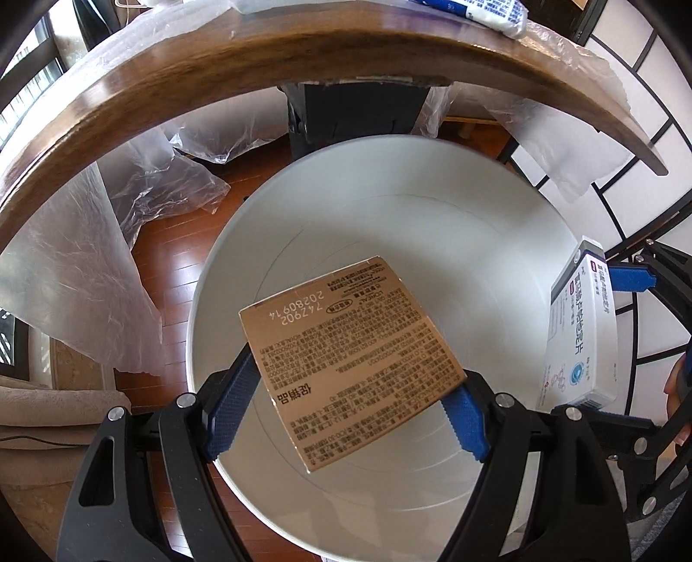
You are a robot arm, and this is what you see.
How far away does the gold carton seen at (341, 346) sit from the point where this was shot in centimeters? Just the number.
7.4
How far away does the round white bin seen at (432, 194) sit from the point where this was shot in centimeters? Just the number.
17.2
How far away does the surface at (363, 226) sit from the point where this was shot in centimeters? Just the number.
17.7
